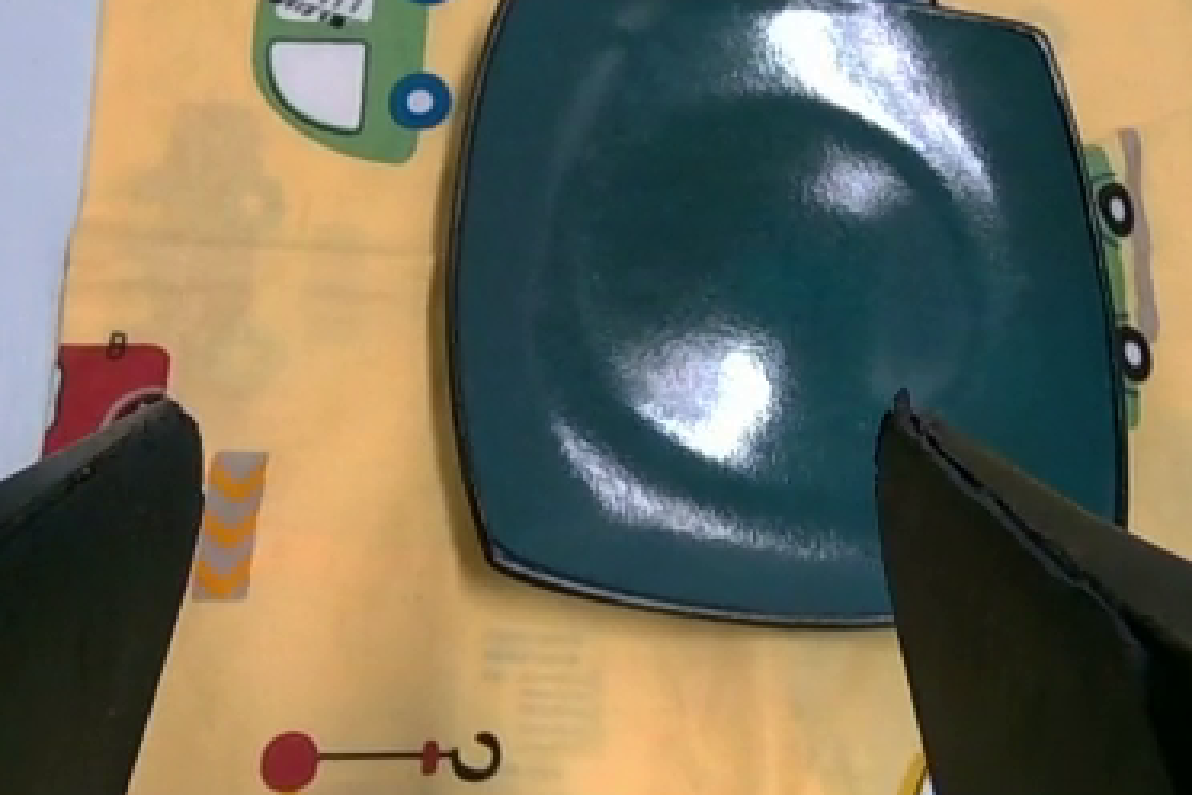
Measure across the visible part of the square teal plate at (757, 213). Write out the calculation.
Real size ≈ 18.4 cm
Edges: (450, 302), (1110, 302)
Apparent size = 1110 - 450 = 660 px
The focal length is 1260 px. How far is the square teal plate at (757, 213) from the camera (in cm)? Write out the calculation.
Distance = focal length · real size / apparent size = 1260 · 18.4 / 660 = 35.1 cm
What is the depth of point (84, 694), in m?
0.115
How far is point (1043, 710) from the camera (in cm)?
9.8
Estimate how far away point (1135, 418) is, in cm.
36.3
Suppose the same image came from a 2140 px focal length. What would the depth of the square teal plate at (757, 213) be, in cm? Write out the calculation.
Distance = focal length · real size / apparent size = 2140 · 18.4 / 660 = 59.7 cm
